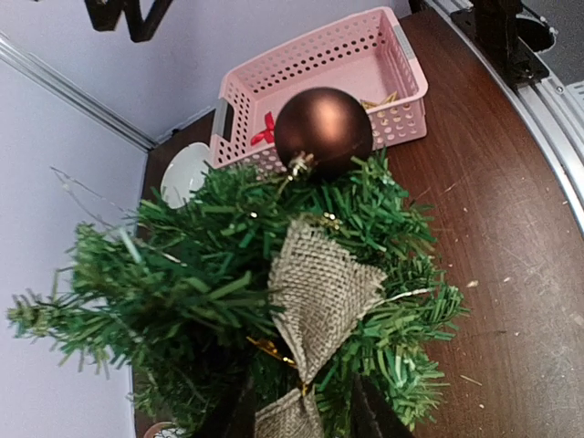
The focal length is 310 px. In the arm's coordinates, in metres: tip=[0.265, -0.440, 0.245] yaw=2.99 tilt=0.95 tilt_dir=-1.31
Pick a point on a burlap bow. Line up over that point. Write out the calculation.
Burlap bow: at (325, 291)
Spot straight below the gripper: (317, 384)
Error right in the image: about 0.010 m
Error up in the image: about 0.032 m
Image right, in the arm's axes = (cos(yaw), sin(yaw)) = (cos(2.99), sin(2.99)) = (-0.989, 0.151)
Image up, in the arm's axes = (-sin(yaw), cos(yaw)) = (-0.151, -0.989)
Move = error right * image right + error up * image up = 0.010 * (-0.989, 0.151) + 0.032 * (-0.151, -0.989) = (-0.015, -0.030) m
Target = tip + move = (0.265, -0.440) + (-0.015, -0.030) = (0.250, -0.470) m
Length of the move = sqrt((-0.015)^2 + (-0.030)^2) = 0.034 m
Lined up already (within 0.02 m)? 0.034 >= 0.02, so no
